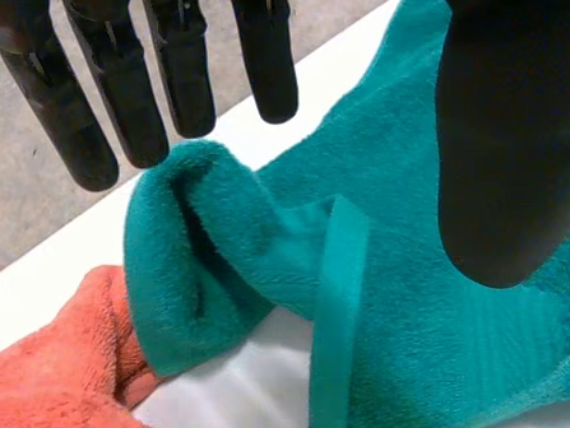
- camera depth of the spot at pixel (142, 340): 252 millimetres
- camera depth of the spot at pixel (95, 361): 241 millimetres
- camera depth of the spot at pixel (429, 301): 227 millimetres
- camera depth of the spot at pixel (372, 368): 212 millimetres
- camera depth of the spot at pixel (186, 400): 256 millimetres
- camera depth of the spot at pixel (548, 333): 196 millimetres
